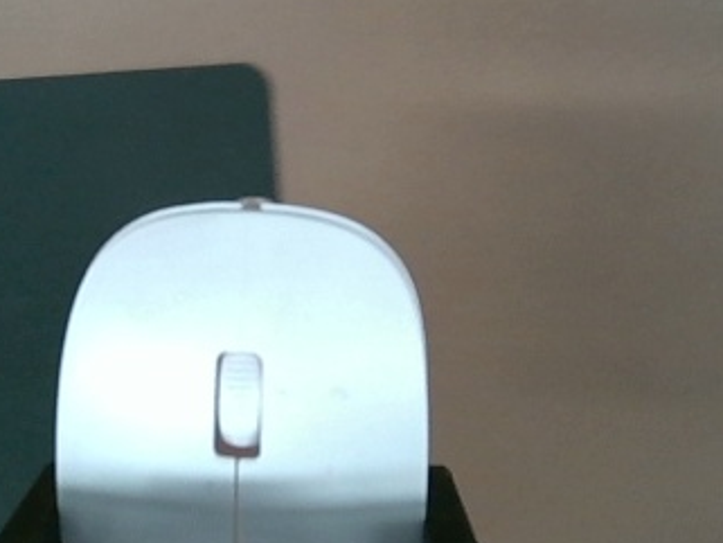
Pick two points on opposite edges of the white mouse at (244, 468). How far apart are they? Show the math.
True size ≈ 5.6 cm
Endpoints: (57, 468), (426, 468)
Apparent size = 426 - 57 = 369 px
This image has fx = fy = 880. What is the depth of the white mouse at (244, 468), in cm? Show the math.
Distance from the camera = focal length * true size / apparent size = 880 * 5.6 / 369 = 13.4 cm
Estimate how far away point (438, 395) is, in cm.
36.5
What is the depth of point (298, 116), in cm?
33.6
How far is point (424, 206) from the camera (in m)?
0.343
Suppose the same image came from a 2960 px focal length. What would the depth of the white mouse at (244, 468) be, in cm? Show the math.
Distance from the camera = focal length * true size / apparent size = 2960 * 5.6 / 369 = 44.9 cm
